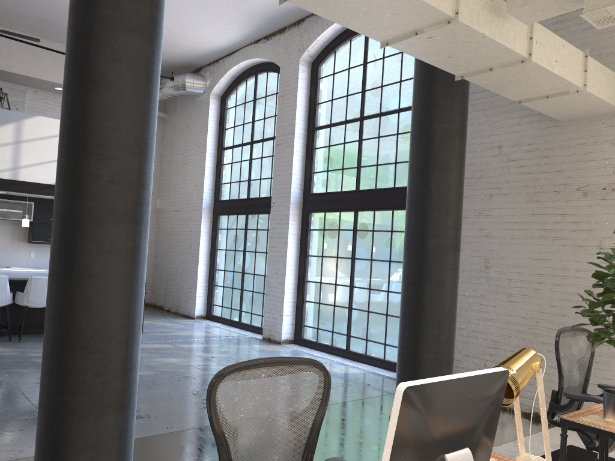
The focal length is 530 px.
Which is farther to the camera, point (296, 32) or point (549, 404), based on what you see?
point (296, 32)

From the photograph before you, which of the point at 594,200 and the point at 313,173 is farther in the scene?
the point at 313,173

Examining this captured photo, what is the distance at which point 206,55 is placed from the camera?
35.6 ft

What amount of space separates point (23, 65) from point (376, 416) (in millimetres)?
9489

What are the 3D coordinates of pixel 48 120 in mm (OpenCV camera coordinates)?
(-4298, -1955, 8833)

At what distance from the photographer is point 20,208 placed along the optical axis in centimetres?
1038

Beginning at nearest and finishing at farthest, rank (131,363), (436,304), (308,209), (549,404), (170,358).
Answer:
(131,363) → (549,404) → (436,304) → (170,358) → (308,209)

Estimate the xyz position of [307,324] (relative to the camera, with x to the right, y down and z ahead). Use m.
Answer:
(0.00, 1.41, 8.73)

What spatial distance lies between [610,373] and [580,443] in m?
0.71

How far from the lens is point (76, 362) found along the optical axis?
2.84 m

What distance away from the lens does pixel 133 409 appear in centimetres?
307

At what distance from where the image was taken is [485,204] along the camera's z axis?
5.98m

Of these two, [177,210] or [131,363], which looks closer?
[131,363]

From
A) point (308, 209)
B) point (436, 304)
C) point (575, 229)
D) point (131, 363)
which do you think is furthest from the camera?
point (308, 209)

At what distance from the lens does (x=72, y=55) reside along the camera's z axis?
115 inches

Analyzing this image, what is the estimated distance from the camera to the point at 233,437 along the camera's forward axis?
2010mm

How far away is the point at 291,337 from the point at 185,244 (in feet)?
13.0

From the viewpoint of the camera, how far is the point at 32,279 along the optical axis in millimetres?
7606

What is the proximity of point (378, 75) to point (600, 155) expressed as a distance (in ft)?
12.1

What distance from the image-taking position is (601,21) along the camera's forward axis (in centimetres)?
304

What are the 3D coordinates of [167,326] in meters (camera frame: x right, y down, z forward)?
(-2.59, 1.63, 9.85)

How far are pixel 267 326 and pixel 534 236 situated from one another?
490 cm

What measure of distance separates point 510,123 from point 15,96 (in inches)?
385
